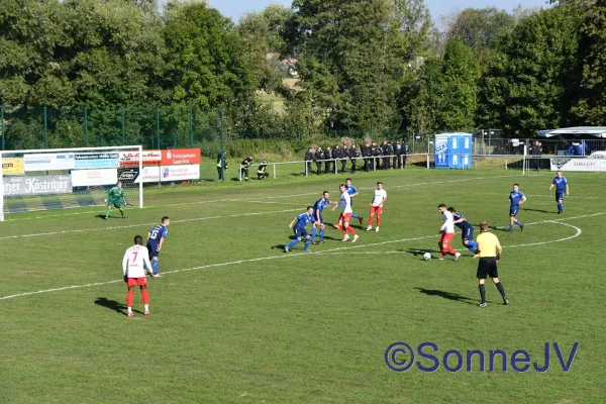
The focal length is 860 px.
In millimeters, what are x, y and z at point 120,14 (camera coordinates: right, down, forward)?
(-15256, -15678, 71562)

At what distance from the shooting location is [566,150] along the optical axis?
6838 centimetres

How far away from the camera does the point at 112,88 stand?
7294 centimetres

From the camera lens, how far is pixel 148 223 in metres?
36.5

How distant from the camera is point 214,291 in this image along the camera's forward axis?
74.0 ft

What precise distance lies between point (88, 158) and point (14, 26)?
95.3 feet

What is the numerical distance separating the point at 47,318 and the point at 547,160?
5336cm

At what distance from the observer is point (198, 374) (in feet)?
50.4

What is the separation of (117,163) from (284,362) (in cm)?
2997

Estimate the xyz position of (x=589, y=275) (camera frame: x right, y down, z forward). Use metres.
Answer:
(8.05, 2.06, 24.03)

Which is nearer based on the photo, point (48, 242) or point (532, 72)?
point (48, 242)

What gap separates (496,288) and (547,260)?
5.06 metres

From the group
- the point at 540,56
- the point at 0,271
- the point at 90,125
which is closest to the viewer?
the point at 0,271

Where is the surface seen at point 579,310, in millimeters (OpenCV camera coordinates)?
(6395, 2513, 19797)

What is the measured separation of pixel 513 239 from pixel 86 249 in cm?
1523

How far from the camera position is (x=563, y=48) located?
255ft

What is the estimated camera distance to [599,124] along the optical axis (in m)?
74.0

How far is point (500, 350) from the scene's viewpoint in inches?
651

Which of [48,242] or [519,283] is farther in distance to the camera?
[48,242]

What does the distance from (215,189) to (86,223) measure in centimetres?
1618

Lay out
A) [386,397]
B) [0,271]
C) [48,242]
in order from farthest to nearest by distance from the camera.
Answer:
[48,242] > [0,271] > [386,397]

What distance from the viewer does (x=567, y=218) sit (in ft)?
121
